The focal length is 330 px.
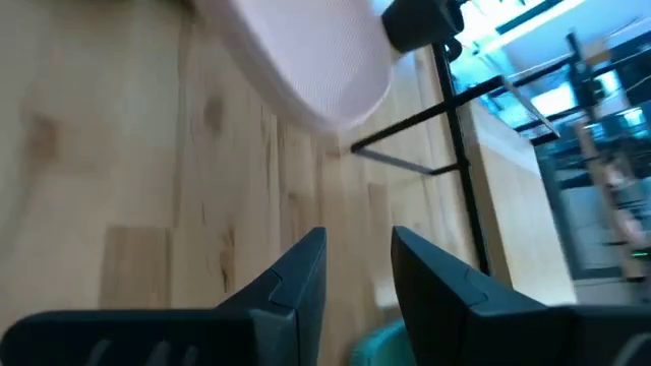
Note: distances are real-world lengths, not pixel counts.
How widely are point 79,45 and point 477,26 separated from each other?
4098 mm

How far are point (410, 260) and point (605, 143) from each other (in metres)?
3.20

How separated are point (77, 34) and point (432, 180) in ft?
1.50

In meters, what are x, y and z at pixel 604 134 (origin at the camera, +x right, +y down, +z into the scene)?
(2.116, -0.381, 2.484)

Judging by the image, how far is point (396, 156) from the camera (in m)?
0.47

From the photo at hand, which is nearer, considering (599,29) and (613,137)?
(613,137)

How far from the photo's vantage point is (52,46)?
0.677 ft

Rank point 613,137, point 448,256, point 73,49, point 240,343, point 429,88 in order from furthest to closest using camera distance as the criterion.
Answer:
1. point 613,137
2. point 429,88
3. point 73,49
4. point 448,256
5. point 240,343

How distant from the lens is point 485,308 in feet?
0.19

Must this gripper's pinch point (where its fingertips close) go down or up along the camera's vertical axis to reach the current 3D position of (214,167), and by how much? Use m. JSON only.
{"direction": "up", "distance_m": 0.032}

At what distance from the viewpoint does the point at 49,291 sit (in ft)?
0.57

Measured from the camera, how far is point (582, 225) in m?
2.57

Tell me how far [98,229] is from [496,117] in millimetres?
366

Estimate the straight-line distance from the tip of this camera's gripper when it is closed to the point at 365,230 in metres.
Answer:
0.27

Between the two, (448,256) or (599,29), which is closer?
(448,256)

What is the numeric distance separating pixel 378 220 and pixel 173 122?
249mm

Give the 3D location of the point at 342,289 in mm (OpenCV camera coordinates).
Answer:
(15, 103, 325)

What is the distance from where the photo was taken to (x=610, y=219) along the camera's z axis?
2.39 meters

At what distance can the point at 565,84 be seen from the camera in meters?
2.75

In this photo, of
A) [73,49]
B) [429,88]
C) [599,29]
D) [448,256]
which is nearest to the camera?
[448,256]

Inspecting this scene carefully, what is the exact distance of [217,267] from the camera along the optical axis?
243mm

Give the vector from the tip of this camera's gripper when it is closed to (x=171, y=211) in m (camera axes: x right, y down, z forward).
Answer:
(-0.119, 0.001, 0.121)

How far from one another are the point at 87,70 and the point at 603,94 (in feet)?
10.33

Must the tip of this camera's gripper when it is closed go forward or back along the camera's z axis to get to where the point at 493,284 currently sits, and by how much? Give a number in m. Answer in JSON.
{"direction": "back", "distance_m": 0.041}

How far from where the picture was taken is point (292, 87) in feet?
0.53

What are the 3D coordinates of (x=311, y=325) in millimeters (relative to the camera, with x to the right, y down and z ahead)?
(-3, 31, 73)

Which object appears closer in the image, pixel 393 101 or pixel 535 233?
pixel 535 233
